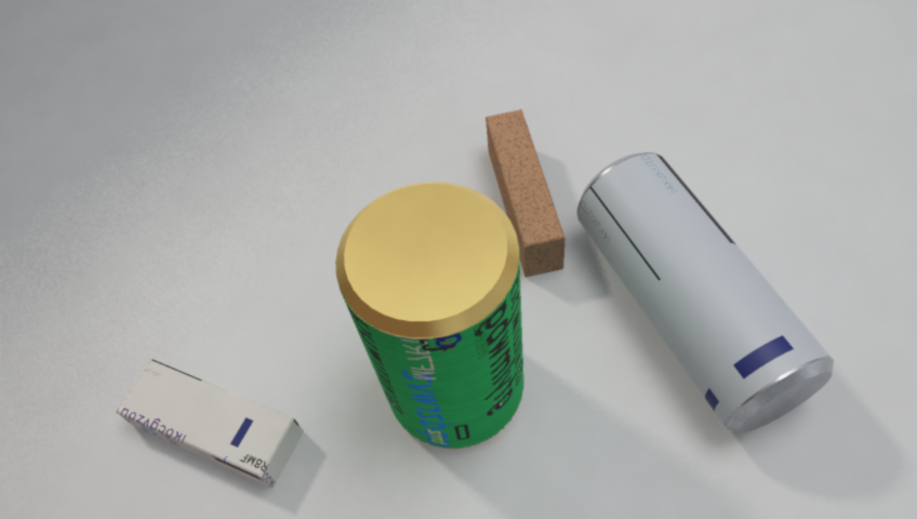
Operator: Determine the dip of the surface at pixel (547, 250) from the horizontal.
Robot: About 90 deg
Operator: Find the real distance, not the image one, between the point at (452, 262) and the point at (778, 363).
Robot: About 144 mm
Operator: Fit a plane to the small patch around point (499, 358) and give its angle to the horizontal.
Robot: About 90 deg
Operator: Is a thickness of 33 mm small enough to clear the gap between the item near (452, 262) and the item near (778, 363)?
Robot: Yes
